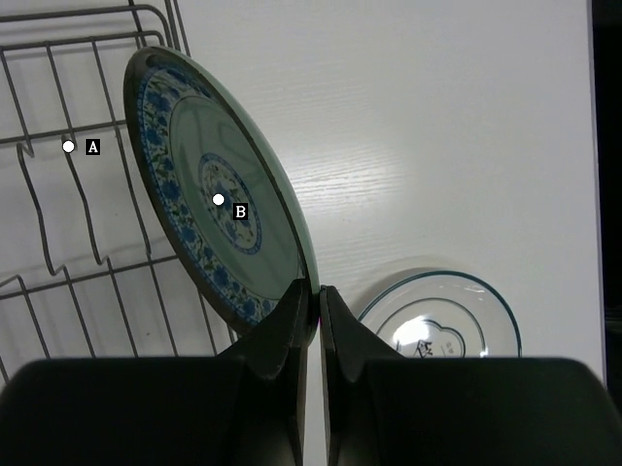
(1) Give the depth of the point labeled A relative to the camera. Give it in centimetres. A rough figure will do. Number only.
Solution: 29
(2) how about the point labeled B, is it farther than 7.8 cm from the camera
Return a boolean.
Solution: true
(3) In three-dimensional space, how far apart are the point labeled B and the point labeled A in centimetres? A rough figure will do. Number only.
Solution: 18
